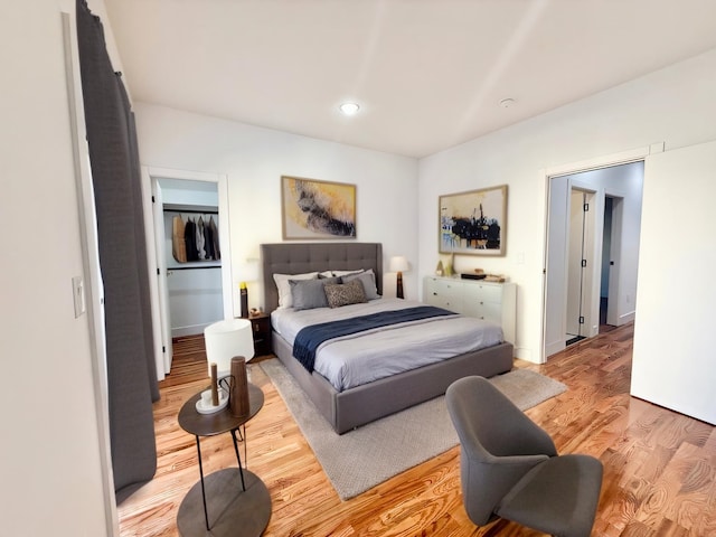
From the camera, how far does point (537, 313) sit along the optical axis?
3.39m

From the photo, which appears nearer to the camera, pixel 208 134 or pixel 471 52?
pixel 471 52

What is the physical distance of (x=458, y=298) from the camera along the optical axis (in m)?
4.04

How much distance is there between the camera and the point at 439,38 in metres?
2.05

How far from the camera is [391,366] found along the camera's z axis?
2.32m

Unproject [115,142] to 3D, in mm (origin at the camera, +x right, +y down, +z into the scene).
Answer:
(-1212, -630, 1507)

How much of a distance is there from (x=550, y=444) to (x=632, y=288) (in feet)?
16.1

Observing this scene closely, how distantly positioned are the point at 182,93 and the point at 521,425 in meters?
3.64

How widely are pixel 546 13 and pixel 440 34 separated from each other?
2.05 feet

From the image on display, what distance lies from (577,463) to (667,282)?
198cm

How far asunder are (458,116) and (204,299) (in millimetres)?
4159

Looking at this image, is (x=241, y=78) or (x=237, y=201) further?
(x=237, y=201)

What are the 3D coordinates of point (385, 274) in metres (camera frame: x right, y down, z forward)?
(0.43, 0.10, 4.70)

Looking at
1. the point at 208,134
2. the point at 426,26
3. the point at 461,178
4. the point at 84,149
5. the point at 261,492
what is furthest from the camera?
the point at 461,178

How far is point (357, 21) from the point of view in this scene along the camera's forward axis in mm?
1896

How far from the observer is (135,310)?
63.4 inches

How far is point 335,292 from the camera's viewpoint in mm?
3523

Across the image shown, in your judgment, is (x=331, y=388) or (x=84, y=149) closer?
(x=84, y=149)

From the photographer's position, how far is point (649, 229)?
2.48 metres

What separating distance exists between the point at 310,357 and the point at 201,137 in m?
2.63

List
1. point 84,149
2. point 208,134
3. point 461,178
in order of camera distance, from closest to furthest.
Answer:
point 84,149 → point 208,134 → point 461,178

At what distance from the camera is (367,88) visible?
8.87 feet

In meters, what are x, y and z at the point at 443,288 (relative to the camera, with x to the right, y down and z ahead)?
(1.21, 0.28, 4.27)
